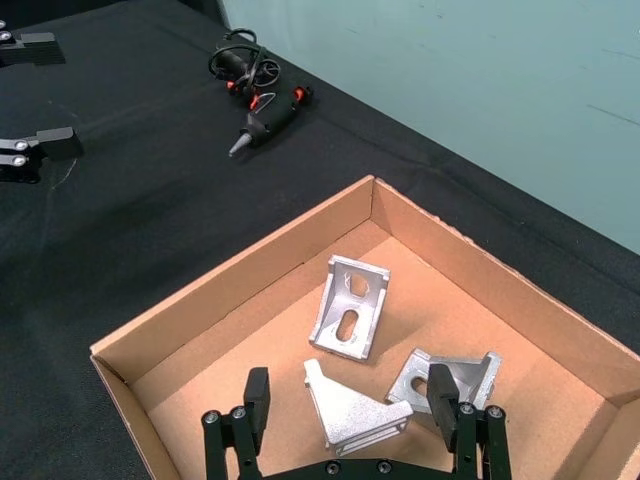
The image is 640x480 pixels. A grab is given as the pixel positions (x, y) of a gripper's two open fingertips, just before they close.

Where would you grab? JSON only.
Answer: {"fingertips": [[309, 328], [392, 282]]}

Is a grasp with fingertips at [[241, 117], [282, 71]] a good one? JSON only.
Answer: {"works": true}

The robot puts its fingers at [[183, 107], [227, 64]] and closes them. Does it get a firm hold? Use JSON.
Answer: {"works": false, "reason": "finger_hits_object"}

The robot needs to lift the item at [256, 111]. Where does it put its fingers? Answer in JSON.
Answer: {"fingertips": [[224, 100], [293, 71]]}

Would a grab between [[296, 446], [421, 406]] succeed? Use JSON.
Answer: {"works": true}

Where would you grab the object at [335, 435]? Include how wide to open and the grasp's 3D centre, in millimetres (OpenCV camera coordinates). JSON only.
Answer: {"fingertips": [[314, 471], [361, 385]], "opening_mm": 46, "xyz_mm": [10, 90, 190]}

